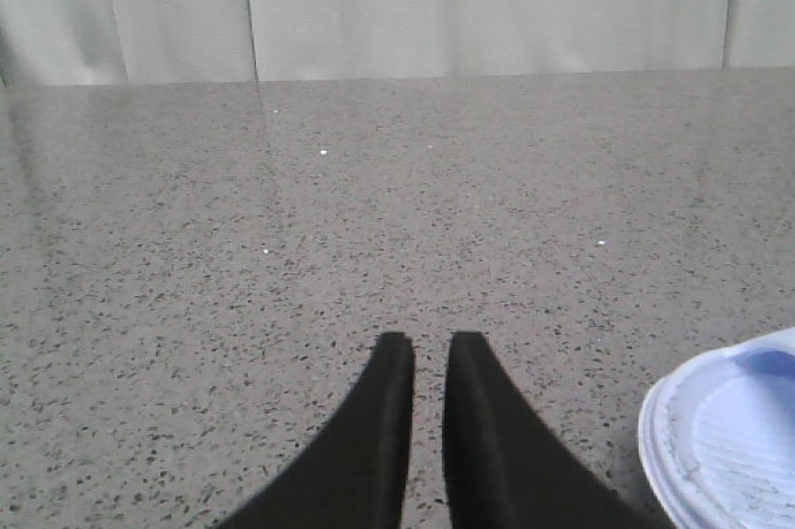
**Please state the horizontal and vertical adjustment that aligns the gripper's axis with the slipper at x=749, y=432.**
3.5 in right, 2.2 in down

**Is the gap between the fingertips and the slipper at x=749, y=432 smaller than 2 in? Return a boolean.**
false

